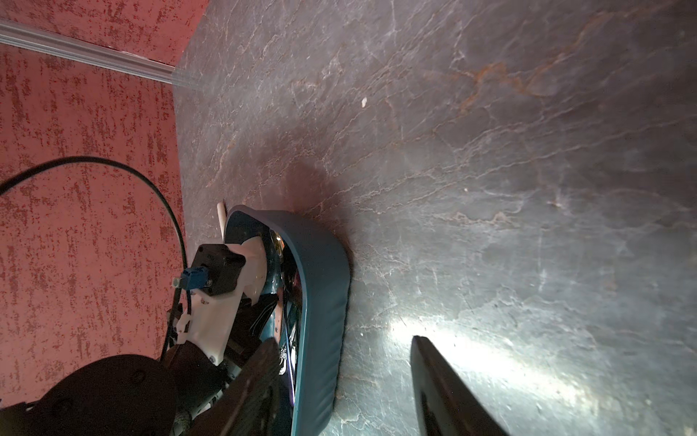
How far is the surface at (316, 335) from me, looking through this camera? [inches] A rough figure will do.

8 inches

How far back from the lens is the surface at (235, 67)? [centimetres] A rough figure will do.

39 centimetres

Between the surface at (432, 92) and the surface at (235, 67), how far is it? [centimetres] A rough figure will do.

35 centimetres

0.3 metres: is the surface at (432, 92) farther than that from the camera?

no

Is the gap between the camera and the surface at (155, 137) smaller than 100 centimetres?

yes

